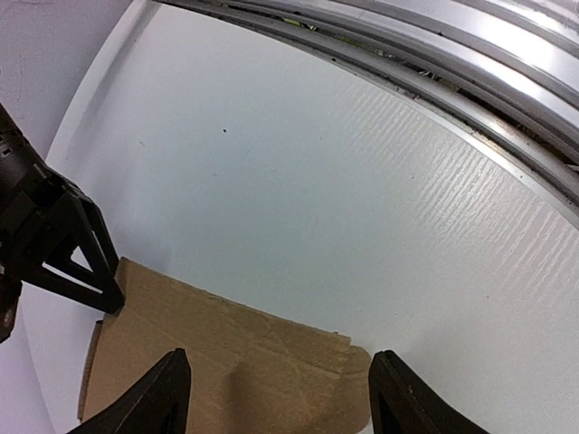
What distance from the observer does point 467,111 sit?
139mm

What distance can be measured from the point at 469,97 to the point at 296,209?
0.122 metres

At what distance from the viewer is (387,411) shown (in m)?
0.080

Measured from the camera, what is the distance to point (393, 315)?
138 mm

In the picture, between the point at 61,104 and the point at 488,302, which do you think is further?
the point at 61,104

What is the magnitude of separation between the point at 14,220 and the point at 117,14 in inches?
21.99

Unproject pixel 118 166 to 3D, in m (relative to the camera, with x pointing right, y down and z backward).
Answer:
(-0.184, -0.051, -0.313)

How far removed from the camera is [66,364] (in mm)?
334

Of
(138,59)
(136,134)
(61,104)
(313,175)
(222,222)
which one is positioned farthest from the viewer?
(61,104)

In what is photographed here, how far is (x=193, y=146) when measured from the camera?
0.793 ft

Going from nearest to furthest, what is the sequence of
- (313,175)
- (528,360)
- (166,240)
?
(528,360)
(313,175)
(166,240)

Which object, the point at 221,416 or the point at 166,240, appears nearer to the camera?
the point at 221,416

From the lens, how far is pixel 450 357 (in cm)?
11.8

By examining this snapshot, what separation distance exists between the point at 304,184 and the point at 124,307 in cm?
14.3

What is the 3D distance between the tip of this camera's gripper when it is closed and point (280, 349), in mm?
52

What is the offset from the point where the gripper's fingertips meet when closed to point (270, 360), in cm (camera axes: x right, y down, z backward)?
(-0.5, 2.1, -4.8)

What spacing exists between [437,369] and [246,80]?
0.228 metres

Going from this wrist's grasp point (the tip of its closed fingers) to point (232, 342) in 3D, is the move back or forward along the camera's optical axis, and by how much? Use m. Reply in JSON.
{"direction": "forward", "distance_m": 0.058}

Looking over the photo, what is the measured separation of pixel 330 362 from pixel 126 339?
0.131 m

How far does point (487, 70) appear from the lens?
12.1 centimetres

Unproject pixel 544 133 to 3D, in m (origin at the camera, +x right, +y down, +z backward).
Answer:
(0.128, -0.038, -0.108)

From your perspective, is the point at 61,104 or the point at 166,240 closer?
the point at 166,240

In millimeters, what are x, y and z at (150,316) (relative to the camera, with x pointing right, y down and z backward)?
(-81, 65, -172)

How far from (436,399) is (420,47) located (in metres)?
0.168

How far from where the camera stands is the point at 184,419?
0.088 meters

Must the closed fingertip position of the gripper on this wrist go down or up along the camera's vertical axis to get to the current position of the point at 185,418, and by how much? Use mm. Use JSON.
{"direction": "down", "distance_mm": 22}

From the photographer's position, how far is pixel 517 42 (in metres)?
0.110
